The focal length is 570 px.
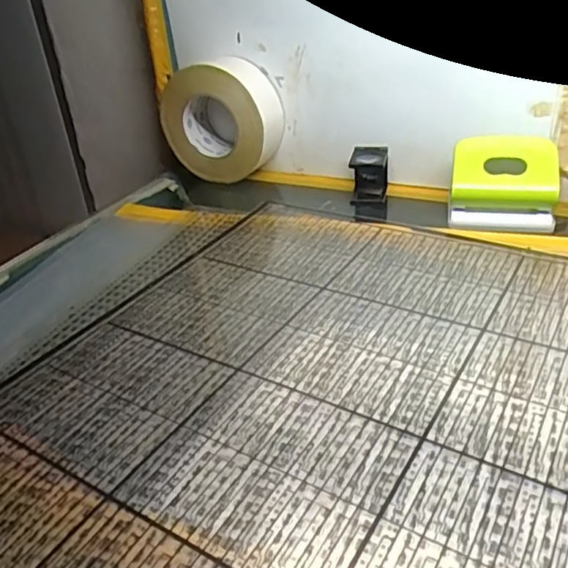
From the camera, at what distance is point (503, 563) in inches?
10.56

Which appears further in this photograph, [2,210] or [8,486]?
[2,210]

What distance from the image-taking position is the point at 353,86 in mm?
645

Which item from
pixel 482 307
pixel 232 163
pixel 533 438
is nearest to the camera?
pixel 533 438

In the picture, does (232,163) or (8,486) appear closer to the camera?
(8,486)

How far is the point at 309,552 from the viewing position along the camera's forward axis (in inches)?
11.00

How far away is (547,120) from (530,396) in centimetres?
33.9

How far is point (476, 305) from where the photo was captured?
17.85 inches

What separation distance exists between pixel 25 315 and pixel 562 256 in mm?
480

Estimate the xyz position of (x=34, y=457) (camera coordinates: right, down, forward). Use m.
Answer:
(-0.154, 0.107, 0.353)

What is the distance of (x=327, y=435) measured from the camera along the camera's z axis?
344 mm

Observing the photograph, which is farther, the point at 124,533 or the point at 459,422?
the point at 459,422

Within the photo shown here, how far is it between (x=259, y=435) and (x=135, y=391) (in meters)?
0.102

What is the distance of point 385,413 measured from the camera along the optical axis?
35.8 cm

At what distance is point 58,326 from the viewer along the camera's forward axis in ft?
1.568

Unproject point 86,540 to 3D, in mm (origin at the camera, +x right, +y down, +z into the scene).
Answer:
(-103, 133, 298)

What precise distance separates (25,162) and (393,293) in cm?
93.2

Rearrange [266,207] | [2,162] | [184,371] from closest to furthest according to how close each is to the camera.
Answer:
[184,371] < [266,207] < [2,162]

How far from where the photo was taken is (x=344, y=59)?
63.5cm

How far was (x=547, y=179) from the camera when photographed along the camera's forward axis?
552mm

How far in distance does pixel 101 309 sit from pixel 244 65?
368 mm

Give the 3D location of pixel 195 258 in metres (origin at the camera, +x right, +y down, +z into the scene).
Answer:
(-0.087, -0.025, 0.562)

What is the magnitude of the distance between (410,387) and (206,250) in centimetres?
27.5
